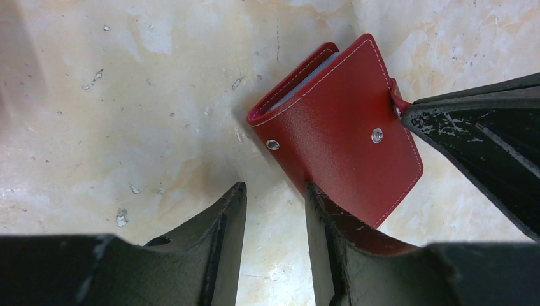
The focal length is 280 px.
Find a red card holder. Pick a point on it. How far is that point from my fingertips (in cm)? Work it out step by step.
Where the fingertips would meet: at (274, 189), depth ≈ 14.9 cm
Red card holder: at (334, 135), depth ≈ 14.6 cm
Ahead = object depth − fingertip depth = 14.6 − 14.9 = -0.3 cm
Right of the fingertips ≈ 3.2 cm
Down from the fingertips ≈ -2.9 cm
Straight-line distance = √(ahead² + right² + down²) = √((-0.3)² + 3.2² + (-2.9)²) = 4.3 cm
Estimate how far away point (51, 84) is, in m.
0.110
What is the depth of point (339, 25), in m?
0.157
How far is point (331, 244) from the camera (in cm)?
7.8
